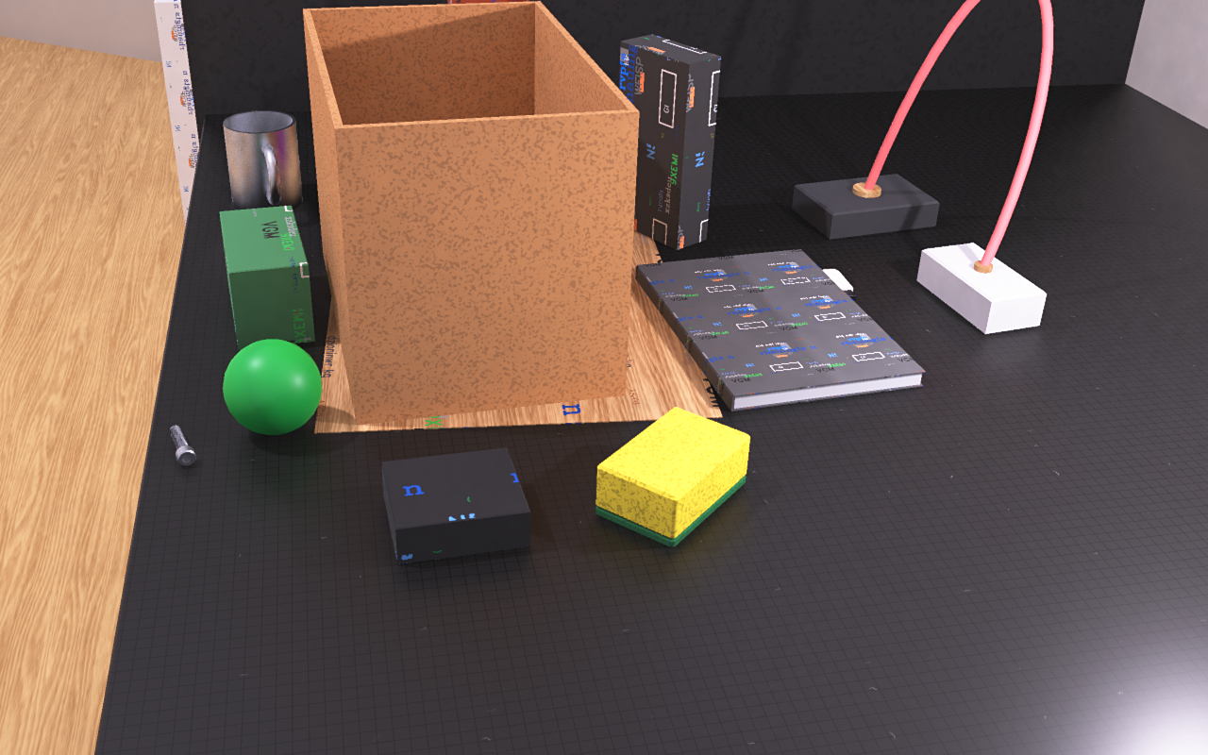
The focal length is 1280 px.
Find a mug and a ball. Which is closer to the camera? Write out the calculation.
Mug: pixel (263, 159), depth ~ 121.3 cm
Ball: pixel (272, 387), depth ~ 86.2 cm
Comparison: 86.2 < 121.3
Closer: ball
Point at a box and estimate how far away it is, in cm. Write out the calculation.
Location: (672, 135)
Endpoints: (655, 240), (671, 40)
Size in pixels = sqrt((671 - 655)**2 + (240 - 40)**2) = 201 px
Actual size ~ 18.3 cm
Distance = focal length * actual size / size in pixels = 1280 * 18.3 / 201 = 116.5 cm
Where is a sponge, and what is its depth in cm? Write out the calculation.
Location: (672, 476)
Endpoints: (637, 435), (709, 515)
Size in pixels = sqrt((709 - 637)**2 + (515 - 435)**2) = 108 px
Actual size ~ 7.0 cm
Distance = focal length * actual size / size in pixels = 1280 * 7.0 / 108 = 83.0 cm
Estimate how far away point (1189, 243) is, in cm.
125.6
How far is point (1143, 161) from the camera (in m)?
1.454
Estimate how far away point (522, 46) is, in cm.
111.6
